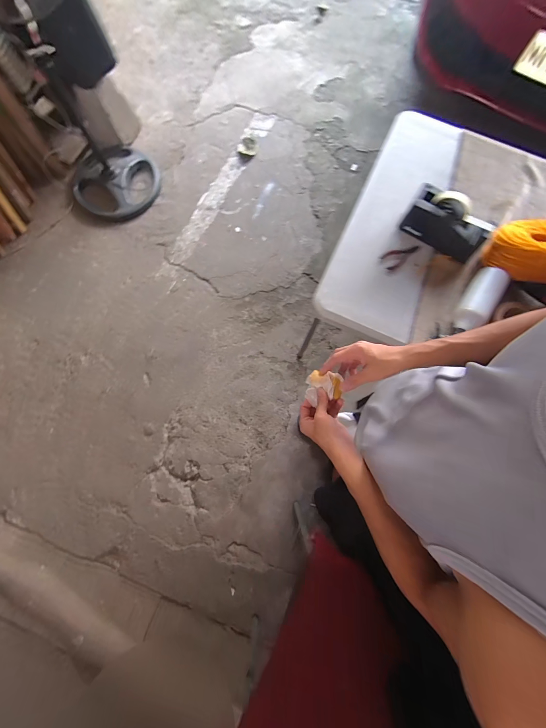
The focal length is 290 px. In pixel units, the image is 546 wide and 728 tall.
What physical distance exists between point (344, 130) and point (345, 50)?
0.612 metres

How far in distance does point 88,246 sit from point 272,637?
2.096 metres

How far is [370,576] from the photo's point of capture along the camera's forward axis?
0.644 m

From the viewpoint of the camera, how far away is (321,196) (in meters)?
1.693

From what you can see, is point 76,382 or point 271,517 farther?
point 76,382

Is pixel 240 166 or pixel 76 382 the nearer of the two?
pixel 76 382

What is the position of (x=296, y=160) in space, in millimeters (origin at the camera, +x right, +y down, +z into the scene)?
(144, -1241, 1764)

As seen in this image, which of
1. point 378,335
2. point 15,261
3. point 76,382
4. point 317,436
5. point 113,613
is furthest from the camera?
point 15,261

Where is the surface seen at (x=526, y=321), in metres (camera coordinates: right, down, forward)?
(0.351, -0.059, 0.401)

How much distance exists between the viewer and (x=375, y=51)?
1.976 m

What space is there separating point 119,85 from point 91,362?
5.364 ft

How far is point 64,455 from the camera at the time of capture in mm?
1390

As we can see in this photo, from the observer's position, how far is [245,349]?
1.486 meters

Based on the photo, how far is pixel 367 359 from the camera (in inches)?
18.62

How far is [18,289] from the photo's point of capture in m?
1.563

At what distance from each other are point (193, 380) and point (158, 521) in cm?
65.7

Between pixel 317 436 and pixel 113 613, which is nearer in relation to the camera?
pixel 317 436

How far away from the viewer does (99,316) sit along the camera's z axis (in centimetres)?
152.6

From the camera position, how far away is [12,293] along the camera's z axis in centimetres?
155.9

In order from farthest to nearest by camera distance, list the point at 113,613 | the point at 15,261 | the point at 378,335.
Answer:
1. the point at 15,261
2. the point at 113,613
3. the point at 378,335

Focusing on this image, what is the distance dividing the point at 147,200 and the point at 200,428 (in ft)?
4.399

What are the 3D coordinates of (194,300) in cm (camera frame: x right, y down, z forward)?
(-42.4, -34.1, 155.7)

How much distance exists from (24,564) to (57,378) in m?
0.833
